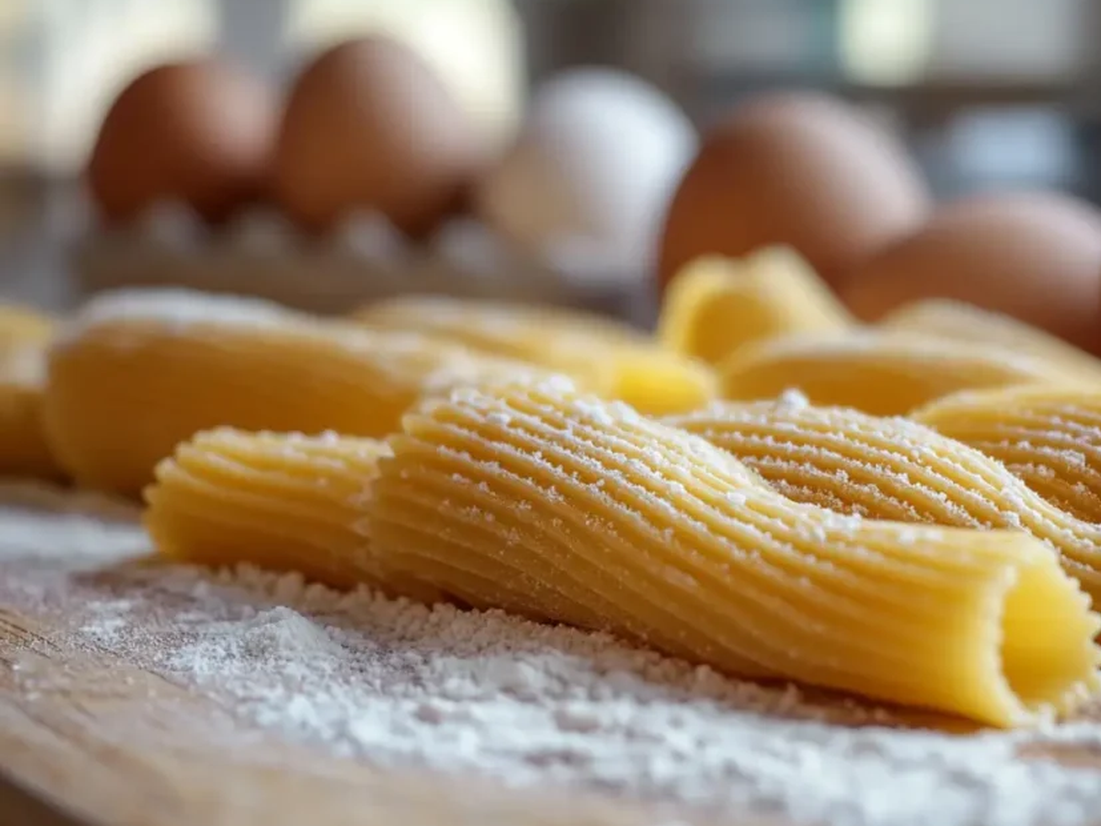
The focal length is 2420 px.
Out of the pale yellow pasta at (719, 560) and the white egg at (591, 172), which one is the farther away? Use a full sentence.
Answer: Depth comparison of the pale yellow pasta at (719, 560) and the white egg at (591, 172): the farther is the white egg.
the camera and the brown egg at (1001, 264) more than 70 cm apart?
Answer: No.
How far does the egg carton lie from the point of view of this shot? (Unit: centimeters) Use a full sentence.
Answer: The egg carton is at a depth of 53.1 cm.
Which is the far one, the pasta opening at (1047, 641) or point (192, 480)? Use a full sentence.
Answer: Measured from the camera, the farther of the pasta opening at (1047, 641) and point (192, 480) is point (192, 480).
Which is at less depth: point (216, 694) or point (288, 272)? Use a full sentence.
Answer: Between point (216, 694) and point (288, 272), the one that comes first in depth is point (216, 694).
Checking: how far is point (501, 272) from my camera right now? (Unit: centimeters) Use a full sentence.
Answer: Measured from the camera, point (501, 272) is 52.3 cm away.
